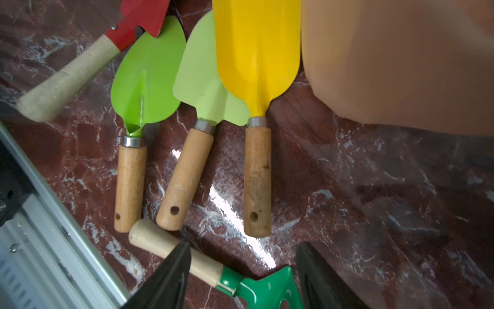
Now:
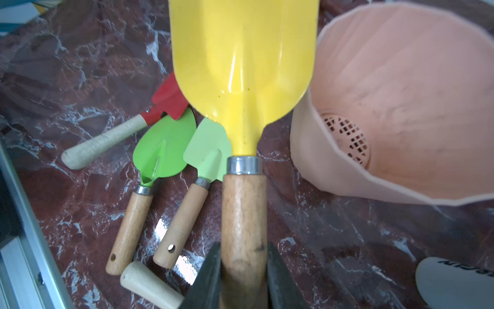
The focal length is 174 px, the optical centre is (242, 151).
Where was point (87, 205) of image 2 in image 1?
[84, 160]
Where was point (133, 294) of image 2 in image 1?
hidden
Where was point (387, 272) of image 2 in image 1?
[464, 232]
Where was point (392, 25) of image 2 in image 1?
out of view
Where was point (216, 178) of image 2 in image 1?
[223, 119]
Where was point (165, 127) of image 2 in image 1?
[144, 51]
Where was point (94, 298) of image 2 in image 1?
[116, 248]
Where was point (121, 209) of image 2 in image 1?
hidden
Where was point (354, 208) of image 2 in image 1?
[429, 148]
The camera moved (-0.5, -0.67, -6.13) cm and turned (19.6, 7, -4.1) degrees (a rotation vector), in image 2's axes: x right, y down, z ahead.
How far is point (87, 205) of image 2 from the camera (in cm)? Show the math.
Same point in image 1: (84, 160)
Lens distortion: small
Corrected for the turn = (84, 160) rotated by (-19.6, -7, 4.1) degrees = (23, 214)
Disparity in x = 23 - 87 = -64 px
Pixels from centre = 23 - 242 = -219 px
Depth = (focal length * move right - pixels from centre * move ahead) / disparity = (174 * (-0.5) - (-219) * (-6.13)) / (-64) = (-87 - 1342.47) / (-64) = -1429.47 / (-64) = 22.3 cm
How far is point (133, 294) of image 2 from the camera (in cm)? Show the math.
Same point in image 1: hidden, so can't triangulate
Estimated depth ≈ 19.2 cm
